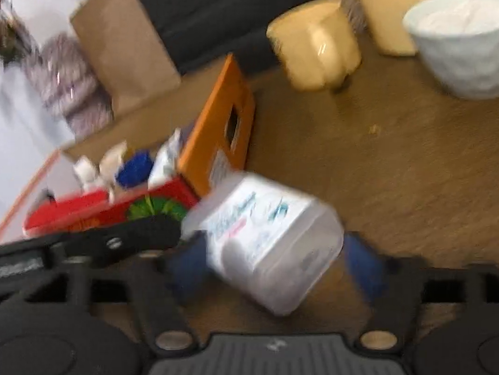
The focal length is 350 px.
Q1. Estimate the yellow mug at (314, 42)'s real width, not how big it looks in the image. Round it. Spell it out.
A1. nine centimetres

